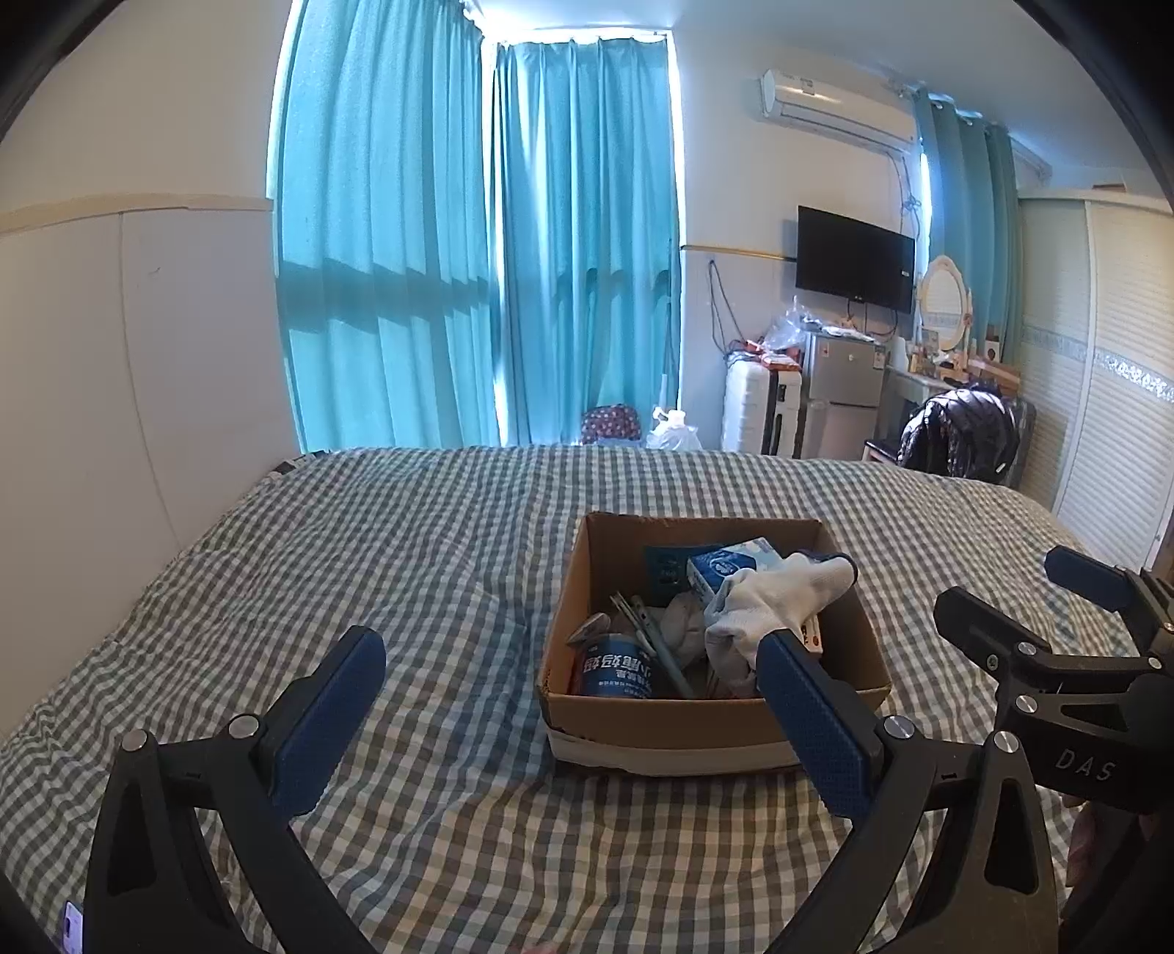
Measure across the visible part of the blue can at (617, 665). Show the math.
Physical size ≈ 4.9 cm
Edge pixels: (582, 663), (650, 667)
Apparent size = √((650 − 582)² + (667 − 663)²) = 68 px
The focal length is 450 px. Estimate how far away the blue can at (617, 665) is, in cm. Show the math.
Depth = focal length × physical size ÷ apparent size = 450 × 4.9 ÷ 68 = 32.4 cm
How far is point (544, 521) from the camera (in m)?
0.541
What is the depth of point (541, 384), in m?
2.320
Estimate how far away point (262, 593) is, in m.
0.421
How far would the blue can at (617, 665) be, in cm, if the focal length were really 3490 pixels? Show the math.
Depth = focal length × physical size ÷ apparent size = 3490 × 4.9 ÷ 68 = 251.5 cm
